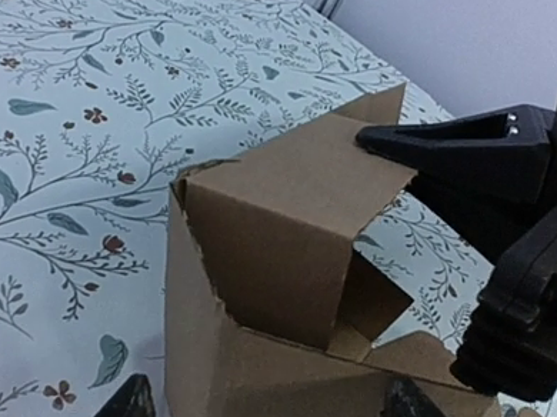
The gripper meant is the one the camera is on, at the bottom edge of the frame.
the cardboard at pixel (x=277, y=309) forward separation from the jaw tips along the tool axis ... 46 millimeters.
